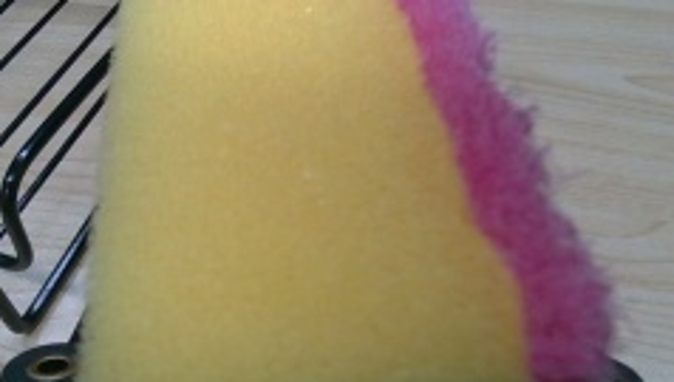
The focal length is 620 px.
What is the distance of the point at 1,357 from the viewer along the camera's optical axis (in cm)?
14.3

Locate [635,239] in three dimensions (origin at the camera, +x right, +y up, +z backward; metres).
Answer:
(0.078, -0.014, -0.178)

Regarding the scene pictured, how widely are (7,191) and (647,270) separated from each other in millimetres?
155

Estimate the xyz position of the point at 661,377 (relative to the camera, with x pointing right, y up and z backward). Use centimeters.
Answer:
(7.4, -4.4, -15.2)

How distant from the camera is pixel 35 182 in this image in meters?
0.180

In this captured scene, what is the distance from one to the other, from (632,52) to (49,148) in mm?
198

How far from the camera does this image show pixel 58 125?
0.115m

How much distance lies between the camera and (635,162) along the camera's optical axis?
7.76 inches

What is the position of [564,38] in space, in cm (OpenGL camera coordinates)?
(7.8, 5.2, -23.6)

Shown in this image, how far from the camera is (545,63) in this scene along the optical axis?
0.226m

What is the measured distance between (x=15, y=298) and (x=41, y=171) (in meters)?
0.047

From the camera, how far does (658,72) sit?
0.737 feet

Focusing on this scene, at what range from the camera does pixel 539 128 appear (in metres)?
0.206

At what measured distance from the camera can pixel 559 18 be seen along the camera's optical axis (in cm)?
24.4

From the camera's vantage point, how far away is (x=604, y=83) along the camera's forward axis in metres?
0.220

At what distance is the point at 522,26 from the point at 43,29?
7.14 inches
